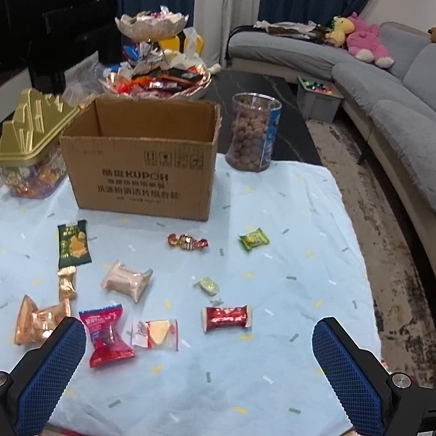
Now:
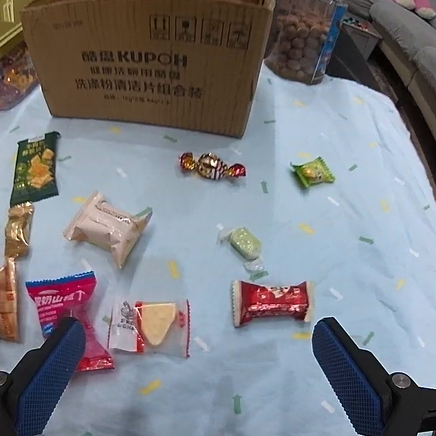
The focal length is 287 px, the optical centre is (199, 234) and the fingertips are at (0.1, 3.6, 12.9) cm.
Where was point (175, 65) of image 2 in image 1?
[161, 180]
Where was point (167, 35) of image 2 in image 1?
[155, 162]
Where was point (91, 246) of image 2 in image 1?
[117, 292]
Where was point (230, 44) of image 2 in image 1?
[192, 167]
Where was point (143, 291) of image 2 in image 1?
[149, 315]
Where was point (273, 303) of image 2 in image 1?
[225, 317]
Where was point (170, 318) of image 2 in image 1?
[166, 329]
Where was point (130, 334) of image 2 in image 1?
[143, 338]
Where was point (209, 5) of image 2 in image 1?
[178, 145]
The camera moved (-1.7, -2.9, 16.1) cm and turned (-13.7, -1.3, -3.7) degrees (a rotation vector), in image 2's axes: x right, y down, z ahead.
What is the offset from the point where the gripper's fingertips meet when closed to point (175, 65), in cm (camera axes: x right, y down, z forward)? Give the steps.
In image 1: (161, 180)
Lens distortion: too large to triangulate
Estimated depth ≈ 21.9 cm
Right of the camera ≈ -2.1 cm
Down from the camera ≈ -14.8 cm
Offset = (right, down, depth) − fingertips = (-2.1, -14.8, 21.9) − (0.1, 3.6, 12.9) = (-2.2, -18.4, 9.0) cm
Between the fingers? no
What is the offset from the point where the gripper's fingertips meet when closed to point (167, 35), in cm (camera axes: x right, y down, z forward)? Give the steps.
In image 1: (155, 162)
Lens distortion: too large to triangulate
Estimated depth ≈ 19.1 cm
Right of the camera ≈ -2.6 cm
Down from the camera ≈ -16.2 cm
Offset = (right, down, depth) − fingertips = (-2.6, -16.2, 19.1) − (0.1, 3.6, 12.9) = (-2.7, -19.8, 6.2) cm
Between the fingers? no
